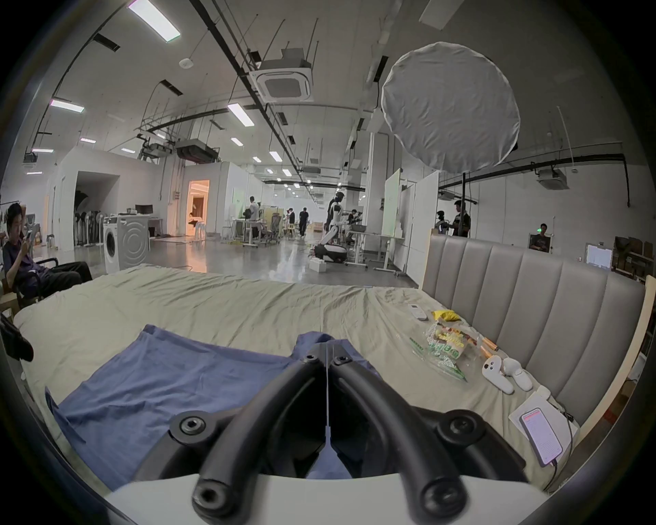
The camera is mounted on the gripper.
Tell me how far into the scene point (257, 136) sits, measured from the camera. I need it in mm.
6133
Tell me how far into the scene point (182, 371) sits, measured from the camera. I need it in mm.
309
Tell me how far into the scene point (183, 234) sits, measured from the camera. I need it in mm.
6120
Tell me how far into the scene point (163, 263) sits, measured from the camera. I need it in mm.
2855
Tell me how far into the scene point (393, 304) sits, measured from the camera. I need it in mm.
869
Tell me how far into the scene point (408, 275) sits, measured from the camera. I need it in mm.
3575
